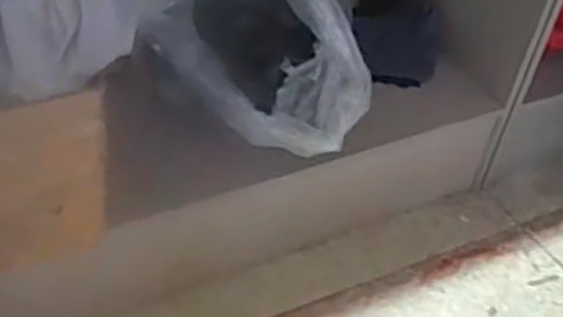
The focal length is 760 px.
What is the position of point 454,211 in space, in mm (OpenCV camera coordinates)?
(352, 107, 1592)

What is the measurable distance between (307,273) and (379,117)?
1.125ft

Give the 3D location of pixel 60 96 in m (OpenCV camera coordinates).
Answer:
(-0.266, -0.074, 0.896)

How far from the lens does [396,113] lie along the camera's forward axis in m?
1.514

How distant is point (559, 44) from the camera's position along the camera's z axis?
5.551ft

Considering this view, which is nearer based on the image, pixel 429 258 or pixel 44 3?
pixel 44 3

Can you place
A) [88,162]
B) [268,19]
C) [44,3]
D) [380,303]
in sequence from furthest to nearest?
[380,303] > [268,19] > [88,162] > [44,3]

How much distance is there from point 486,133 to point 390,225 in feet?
0.917

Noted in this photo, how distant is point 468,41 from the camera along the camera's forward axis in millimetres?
1532

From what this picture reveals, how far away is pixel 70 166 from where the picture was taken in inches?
38.75

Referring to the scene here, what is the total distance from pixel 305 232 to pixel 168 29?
1.584 ft

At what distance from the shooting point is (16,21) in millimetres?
853

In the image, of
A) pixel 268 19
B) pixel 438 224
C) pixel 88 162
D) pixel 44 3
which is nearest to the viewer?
pixel 44 3

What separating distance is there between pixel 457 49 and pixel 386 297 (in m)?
0.519

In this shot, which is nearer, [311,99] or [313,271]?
[311,99]

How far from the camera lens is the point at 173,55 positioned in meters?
1.156

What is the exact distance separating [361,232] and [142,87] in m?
0.521

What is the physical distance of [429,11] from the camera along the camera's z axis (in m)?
1.587

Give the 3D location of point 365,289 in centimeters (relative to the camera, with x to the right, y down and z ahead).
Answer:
(15.4, 24.2, 143.9)

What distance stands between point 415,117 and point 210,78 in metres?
0.516

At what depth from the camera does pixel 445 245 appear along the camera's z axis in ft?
5.048

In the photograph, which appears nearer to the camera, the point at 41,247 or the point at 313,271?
the point at 41,247

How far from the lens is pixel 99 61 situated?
3.021ft
